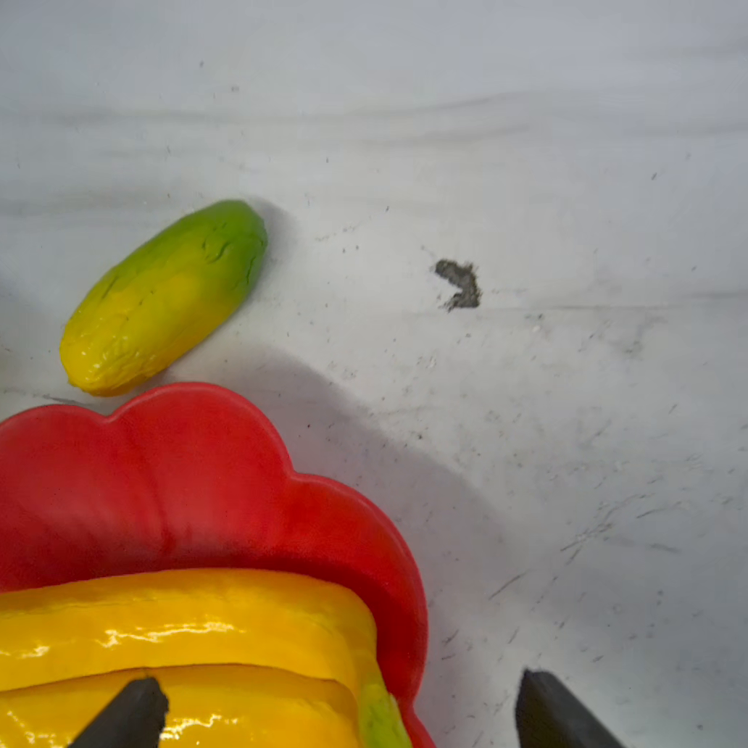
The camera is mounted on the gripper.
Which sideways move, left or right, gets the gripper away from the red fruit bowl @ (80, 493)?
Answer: right
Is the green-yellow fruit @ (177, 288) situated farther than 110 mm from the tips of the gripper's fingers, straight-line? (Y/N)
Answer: Y
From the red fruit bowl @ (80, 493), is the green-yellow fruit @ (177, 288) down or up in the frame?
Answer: up
